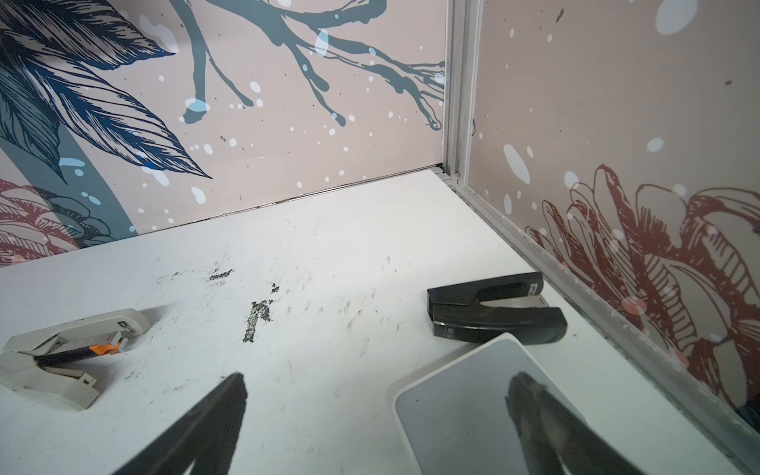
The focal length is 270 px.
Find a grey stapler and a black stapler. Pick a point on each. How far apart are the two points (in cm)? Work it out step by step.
Grey stapler: at (62, 354), depth ~ 23.1 cm
Black stapler: at (493, 313), depth ~ 21.2 cm
Offset across the image ~ 36.8 cm
Depth offset = 23.1 - 21.2 = 1.9 cm
Total distance = sqrt(offset across the image**2 + depth offset**2) = sqrt(36.8**2 + 1.9**2) = 36.8 cm
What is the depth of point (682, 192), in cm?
20.7
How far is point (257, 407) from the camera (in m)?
0.203
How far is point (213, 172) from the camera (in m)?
0.442
